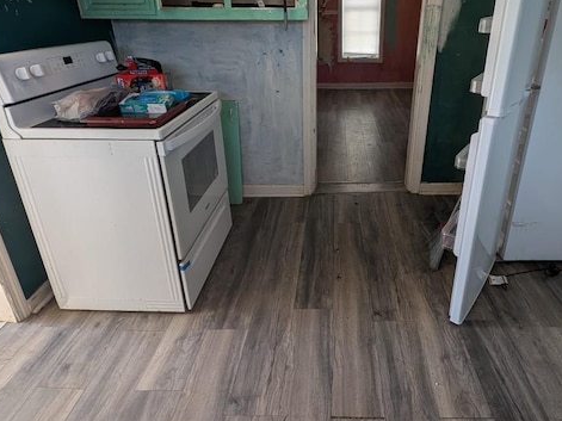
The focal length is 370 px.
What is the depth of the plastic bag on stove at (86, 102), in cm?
168.3
